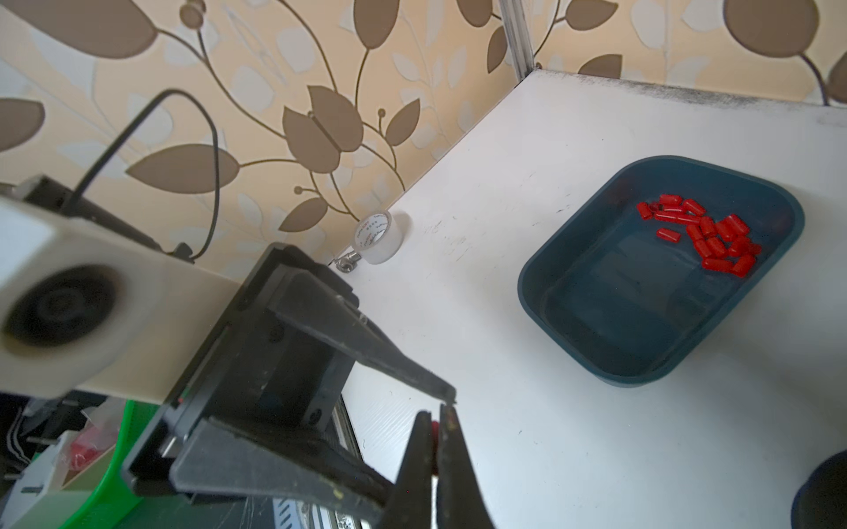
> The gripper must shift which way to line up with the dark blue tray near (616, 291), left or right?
For alignment with the dark blue tray near (616, 291), the direction of travel is right.
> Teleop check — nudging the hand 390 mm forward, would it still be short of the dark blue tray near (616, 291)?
nope
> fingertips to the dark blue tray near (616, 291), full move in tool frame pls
The fingertips will meet the dark blue tray near (616, 291) after a gripper-frame move of 220 mm to the right, 103 mm down and 242 mm forward.
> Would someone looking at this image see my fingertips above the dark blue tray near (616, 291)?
Nope.
